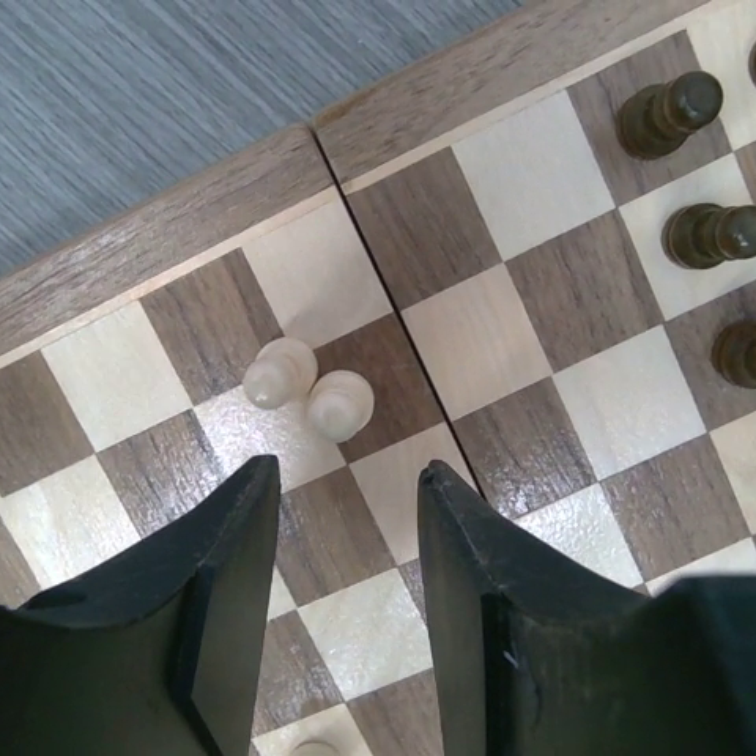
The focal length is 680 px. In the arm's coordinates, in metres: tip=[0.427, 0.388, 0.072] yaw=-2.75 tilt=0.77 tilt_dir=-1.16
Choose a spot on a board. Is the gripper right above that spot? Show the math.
Board: pixel (441, 248)
Where the gripper would land: (347, 445)
Gap right in the picture ≈ 0.024 m
Gap up in the picture ≈ 0.050 m
Picture right, in the arm's axes = (cos(yaw), sin(yaw)) = (cos(-2.75), sin(-2.75)) = (-0.924, -0.382)
Picture up, in the arm's axes = (-sin(yaw), cos(yaw)) = (0.382, -0.924)
Move = gap right × picture right + gap up × picture up = 0.024 × (-0.924, -0.382) + 0.050 × (0.382, -0.924) = (-0.003, -0.055) m
Goal = tip + move = (0.427, 0.388) + (-0.003, -0.055) = (0.424, 0.333) m
Length of the move = √((-0.003)² + (-0.055)²) = 0.055 m
Lined up (within 0.02 m)? 0.055 ≥ 0.02, so no
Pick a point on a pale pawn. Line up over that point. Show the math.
Pale pawn: pixel (284, 369)
Where the gripper would land: (347, 445)
Gap right in the picture ≈ -0.012 m
Gap up in the picture ≈ 0.022 m
Picture right, in the arm's axes = (cos(yaw), sin(yaw)) = (cos(-2.75), sin(-2.75)) = (-0.924, -0.382)
Picture up, in the arm's axes = (-sin(yaw), cos(yaw)) = (0.382, -0.924)
Move = gap right × picture right + gap up × picture up = -0.012 × (-0.924, -0.382) + 0.022 × (0.382, -0.924) = (0.019, -0.016) m
Goal = tip + move = (0.427, 0.388) + (0.019, -0.016) = (0.446, 0.372) m
Length of the move = √(0.019² + (-0.016)²) = 0.025 m
Lined up before the move (within 0.02 m)? 0.025 ≥ 0.02, so no
